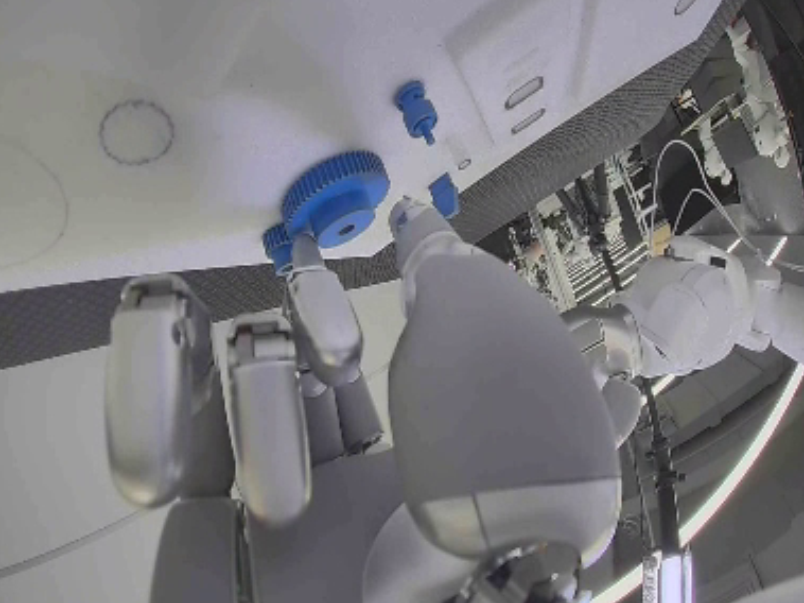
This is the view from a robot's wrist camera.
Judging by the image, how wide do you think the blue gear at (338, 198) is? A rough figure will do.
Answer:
56 millimeters
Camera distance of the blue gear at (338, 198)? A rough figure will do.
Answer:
141 millimeters
